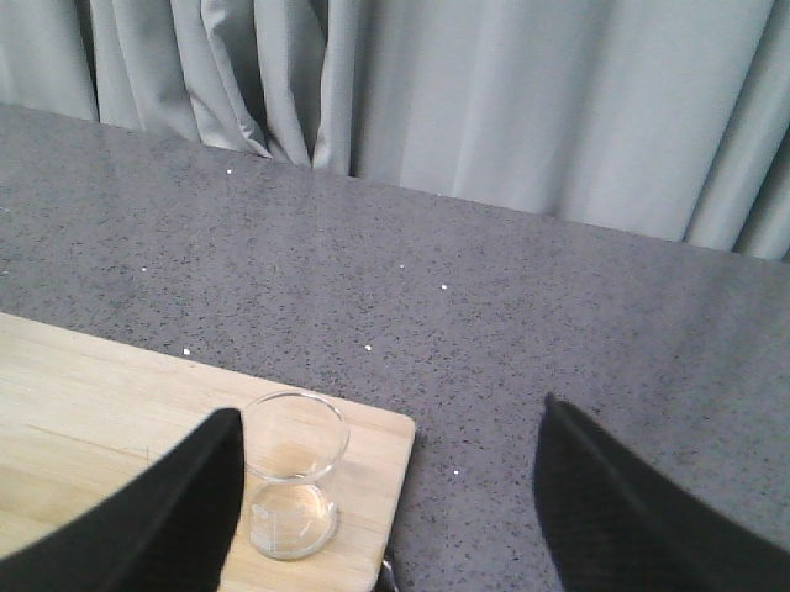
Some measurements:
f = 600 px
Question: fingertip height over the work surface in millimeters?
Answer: about 187 millimetres

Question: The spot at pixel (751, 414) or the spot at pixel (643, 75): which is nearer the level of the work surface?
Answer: the spot at pixel (751, 414)

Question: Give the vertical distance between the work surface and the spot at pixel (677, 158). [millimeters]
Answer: about 83 millimetres

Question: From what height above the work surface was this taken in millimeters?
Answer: about 279 millimetres

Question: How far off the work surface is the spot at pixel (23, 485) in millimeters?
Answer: about 18 millimetres

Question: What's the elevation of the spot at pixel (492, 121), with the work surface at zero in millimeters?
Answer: about 86 millimetres

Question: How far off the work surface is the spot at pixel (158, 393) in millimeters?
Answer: about 18 millimetres

